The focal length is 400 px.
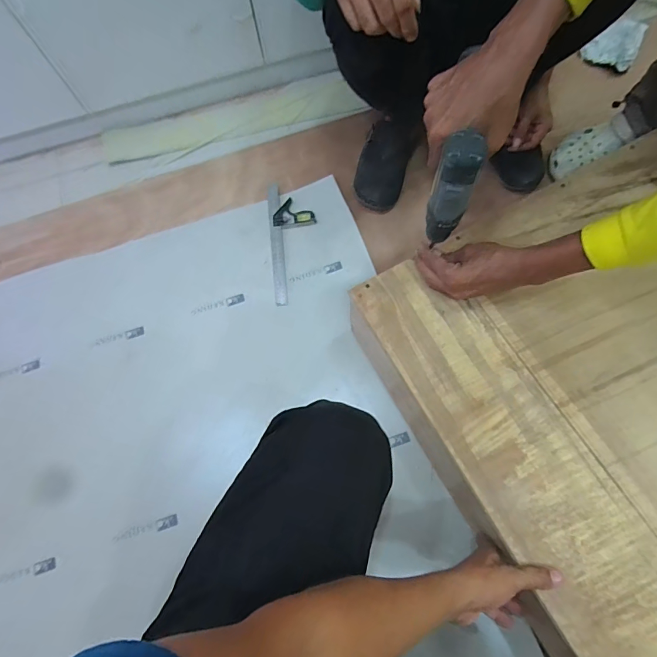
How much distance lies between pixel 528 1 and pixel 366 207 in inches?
20.69

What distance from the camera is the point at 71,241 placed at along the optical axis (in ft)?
2.940

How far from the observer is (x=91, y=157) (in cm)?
107.4

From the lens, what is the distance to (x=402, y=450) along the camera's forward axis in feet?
2.389

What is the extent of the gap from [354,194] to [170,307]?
0.481 meters

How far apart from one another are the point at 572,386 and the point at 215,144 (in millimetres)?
1032

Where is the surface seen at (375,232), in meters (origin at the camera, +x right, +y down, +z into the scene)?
(0.104, -0.215, 0.885)

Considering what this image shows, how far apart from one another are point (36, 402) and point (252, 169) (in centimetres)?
69.5

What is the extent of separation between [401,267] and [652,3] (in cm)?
114.2

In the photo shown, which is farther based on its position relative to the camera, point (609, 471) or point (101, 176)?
point (101, 176)

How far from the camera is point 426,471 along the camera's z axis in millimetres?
707

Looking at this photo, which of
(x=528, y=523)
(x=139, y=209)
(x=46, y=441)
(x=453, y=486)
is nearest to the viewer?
(x=528, y=523)

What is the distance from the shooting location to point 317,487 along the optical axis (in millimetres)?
418

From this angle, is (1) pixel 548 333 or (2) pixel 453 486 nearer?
(1) pixel 548 333

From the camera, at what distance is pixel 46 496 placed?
75.8 cm

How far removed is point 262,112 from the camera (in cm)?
112.1

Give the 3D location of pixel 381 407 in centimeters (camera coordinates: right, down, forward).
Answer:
(10.2, 15.1, 76.0)

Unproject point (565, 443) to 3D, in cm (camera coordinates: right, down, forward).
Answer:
(32.5, 15.8, 54.5)

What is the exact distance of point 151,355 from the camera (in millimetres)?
853

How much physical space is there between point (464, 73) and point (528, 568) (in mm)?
579

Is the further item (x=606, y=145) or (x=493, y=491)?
(x=606, y=145)

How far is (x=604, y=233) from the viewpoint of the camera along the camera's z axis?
1.556ft

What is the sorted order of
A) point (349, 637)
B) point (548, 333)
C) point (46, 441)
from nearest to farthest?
point (349, 637)
point (548, 333)
point (46, 441)
